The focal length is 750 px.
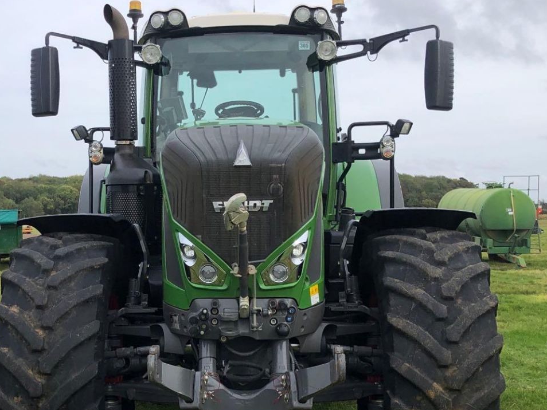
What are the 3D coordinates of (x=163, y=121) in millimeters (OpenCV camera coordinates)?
(-775, -583, 5283)

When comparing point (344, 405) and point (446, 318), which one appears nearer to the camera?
point (446, 318)

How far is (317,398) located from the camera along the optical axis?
389 cm

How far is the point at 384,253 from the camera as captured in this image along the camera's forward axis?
417 cm

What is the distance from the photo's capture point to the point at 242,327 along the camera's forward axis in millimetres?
3869

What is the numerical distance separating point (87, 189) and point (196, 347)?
2798mm

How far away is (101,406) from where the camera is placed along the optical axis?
383 centimetres

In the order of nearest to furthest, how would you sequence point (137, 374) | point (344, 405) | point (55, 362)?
point (55, 362)
point (137, 374)
point (344, 405)

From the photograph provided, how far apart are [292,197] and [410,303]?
82 cm

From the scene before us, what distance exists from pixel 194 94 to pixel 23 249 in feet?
5.57

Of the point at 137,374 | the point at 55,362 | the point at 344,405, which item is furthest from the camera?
the point at 344,405

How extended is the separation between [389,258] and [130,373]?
1622 mm

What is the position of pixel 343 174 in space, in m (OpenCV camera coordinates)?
(0.48, -0.21, 5.37)

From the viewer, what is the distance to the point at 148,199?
190 inches

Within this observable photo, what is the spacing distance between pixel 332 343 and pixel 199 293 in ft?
2.97

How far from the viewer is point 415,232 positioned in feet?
14.7

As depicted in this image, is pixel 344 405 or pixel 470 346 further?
pixel 344 405

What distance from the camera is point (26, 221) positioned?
481 cm

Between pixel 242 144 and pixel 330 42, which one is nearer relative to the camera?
pixel 242 144

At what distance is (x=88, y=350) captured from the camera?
3.77 meters

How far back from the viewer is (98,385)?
151 inches

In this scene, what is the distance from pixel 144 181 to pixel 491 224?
17.7m

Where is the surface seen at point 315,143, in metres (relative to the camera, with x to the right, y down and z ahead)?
(0.22, -0.33, 4.12)
